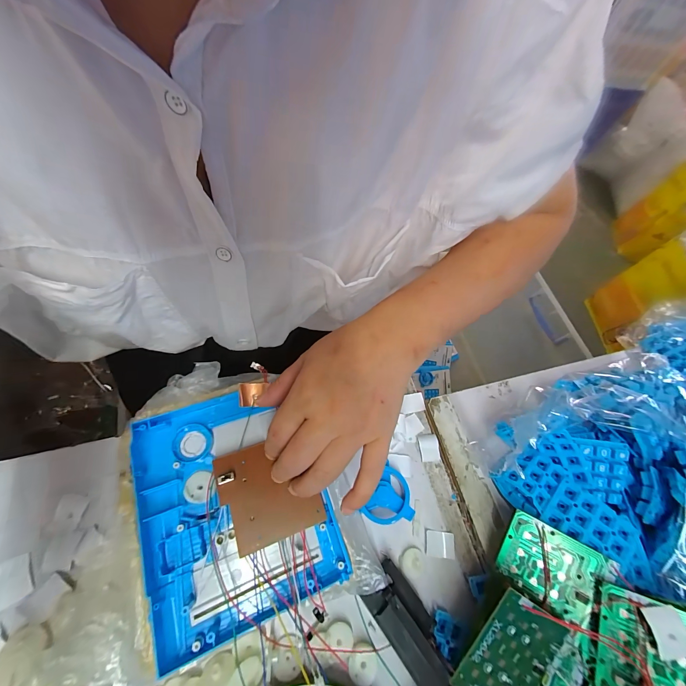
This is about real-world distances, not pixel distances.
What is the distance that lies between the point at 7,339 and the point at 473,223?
1.09 meters

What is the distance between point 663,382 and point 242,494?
41.5 cm

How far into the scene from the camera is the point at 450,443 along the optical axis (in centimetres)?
30.6

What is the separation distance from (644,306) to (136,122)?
1.56 m

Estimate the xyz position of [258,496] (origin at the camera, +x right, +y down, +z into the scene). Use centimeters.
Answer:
(-6.7, 12.1, 23.4)

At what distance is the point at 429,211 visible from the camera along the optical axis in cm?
27.2

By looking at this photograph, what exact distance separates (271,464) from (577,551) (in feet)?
0.83

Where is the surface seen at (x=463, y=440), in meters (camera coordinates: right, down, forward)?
(0.127, 0.103, 0.311)

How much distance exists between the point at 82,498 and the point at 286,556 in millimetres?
177

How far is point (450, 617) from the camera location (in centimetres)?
24.4

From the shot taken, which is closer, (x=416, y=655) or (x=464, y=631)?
(x=416, y=655)

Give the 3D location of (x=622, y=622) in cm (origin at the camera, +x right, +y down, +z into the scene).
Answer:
(20.1, 20.1, 21.2)

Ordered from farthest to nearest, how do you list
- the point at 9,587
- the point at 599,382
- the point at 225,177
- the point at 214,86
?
1. the point at 599,382
2. the point at 9,587
3. the point at 225,177
4. the point at 214,86

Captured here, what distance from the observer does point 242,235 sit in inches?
8.42

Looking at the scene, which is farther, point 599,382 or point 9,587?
point 599,382

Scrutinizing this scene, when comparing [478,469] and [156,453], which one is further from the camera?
[478,469]

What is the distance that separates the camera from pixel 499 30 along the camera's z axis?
0.17 meters

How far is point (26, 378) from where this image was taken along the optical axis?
0.76 m

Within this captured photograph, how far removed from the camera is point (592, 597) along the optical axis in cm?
22.4

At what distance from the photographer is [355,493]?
202 millimetres

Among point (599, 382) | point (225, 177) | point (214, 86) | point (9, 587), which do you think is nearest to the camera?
point (214, 86)

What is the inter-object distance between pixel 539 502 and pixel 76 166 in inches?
16.02

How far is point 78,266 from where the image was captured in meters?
0.20
